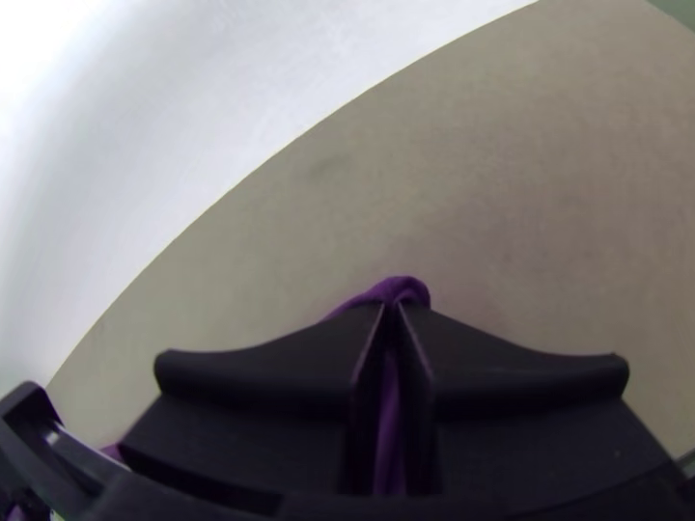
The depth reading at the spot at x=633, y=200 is 11 cm.
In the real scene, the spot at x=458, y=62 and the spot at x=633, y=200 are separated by 14 cm, point to point.
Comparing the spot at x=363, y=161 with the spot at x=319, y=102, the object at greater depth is the spot at x=319, y=102.
